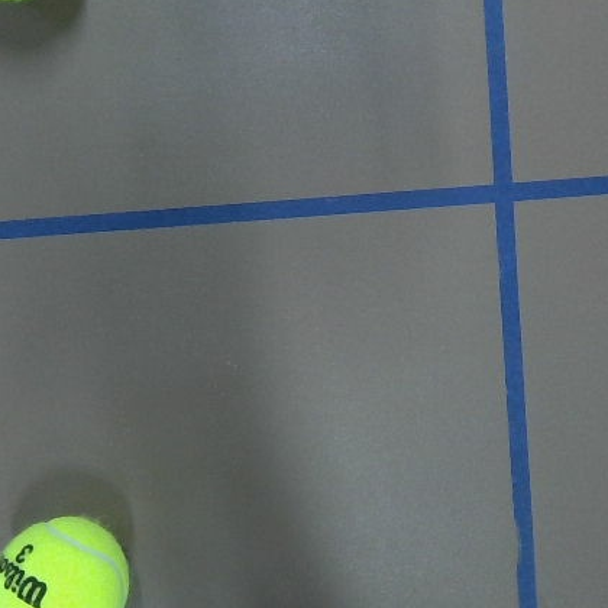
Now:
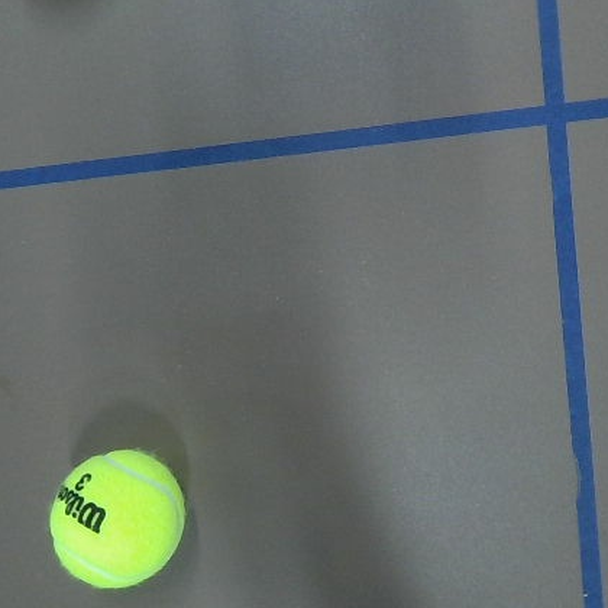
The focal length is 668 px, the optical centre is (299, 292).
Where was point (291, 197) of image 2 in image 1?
[246, 263]
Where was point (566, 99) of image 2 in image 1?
[514, 179]
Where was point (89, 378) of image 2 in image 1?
[33, 439]
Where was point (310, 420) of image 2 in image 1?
[259, 485]
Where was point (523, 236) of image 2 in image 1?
[470, 309]
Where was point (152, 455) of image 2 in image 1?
[97, 522]
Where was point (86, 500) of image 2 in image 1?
[26, 573]
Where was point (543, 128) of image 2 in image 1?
[491, 205]
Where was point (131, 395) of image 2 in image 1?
[76, 458]
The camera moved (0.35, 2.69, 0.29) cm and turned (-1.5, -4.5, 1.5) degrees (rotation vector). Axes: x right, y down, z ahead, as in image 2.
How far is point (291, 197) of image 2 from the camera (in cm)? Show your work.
Same point in image 1: (246, 263)
Lens distortion: small
Corrected for the turn = (246, 263) rotated by (1.5, 4.5, -1.5) degrees = (298, 246)
Shift in y = 246 − 197 = 49 px
Pixels from centre = 246 − 292 = -46 px
Depth = (focal length × move down − pixels from centre × move ahead) / shift = (668 × 2.69 − (-46) × 0.29) / 49 = (1796.92 − (-13.34)) / 49 = 1810.26 / 49 = 36.9 cm
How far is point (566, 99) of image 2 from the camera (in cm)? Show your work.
Same point in image 1: (514, 179)
Lens distortion: small
Corrected for the turn = (514, 179) rotated by (1.5, 4.5, -1.5) degrees = (571, 151)
Shift in y = 151 − 99 = 52 px
Pixels from centre = 151 − 292 = -141 px
Depth = (focal length × move down − pixels from centre × move ahead) / shift = (668 × 2.69 − (-141) × 0.29) / 52 = (1796.92 − (-40.89)) / 52 = 1837.81 / 52 = 35.3 cm
